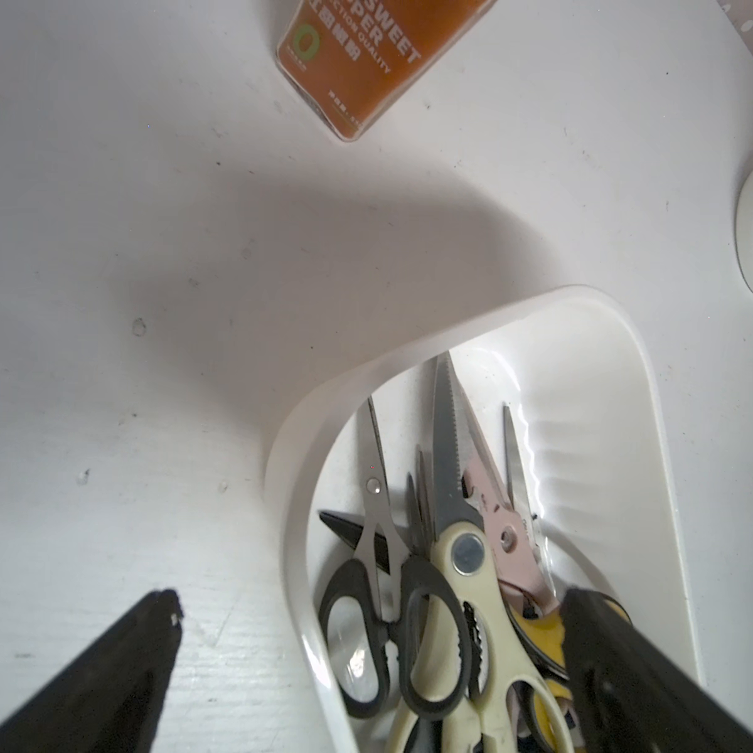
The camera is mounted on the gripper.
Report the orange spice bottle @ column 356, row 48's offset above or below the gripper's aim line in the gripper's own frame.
11.2 cm up
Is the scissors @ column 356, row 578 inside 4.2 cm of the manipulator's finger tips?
no
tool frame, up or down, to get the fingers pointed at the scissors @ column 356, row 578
down
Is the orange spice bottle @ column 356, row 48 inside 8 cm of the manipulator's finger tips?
no
